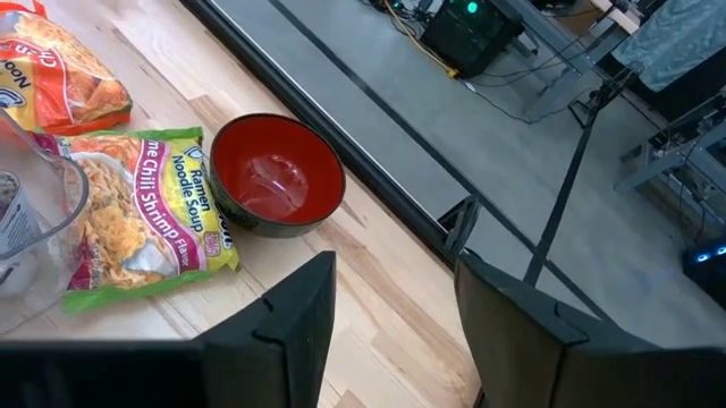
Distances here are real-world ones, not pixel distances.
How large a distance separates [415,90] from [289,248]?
7.260ft

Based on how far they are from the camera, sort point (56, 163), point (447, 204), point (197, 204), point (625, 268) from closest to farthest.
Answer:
point (56, 163) → point (197, 204) → point (447, 204) → point (625, 268)

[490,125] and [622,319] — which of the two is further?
[490,125]

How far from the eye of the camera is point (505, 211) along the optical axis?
2.103 meters

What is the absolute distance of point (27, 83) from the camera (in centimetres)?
28.1

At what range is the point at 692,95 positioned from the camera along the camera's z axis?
3.703m

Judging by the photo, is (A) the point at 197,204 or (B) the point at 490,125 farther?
(B) the point at 490,125

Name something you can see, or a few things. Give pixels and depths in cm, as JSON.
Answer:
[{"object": "red bowl", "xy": [276, 171], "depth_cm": 33.8}]

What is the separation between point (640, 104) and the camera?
4.126 m

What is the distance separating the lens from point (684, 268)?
2.792m

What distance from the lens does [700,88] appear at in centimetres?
365.9

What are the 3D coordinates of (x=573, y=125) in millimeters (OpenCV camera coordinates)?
(1884, -724, 3285)

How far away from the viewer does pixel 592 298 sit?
2.046m

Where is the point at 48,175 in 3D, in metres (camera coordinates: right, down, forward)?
(-0.206, -0.020, 0.239)

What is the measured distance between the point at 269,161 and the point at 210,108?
11.4cm

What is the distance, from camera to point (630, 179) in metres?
2.925

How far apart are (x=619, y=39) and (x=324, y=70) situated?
195.1cm

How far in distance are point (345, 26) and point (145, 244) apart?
8.091 ft
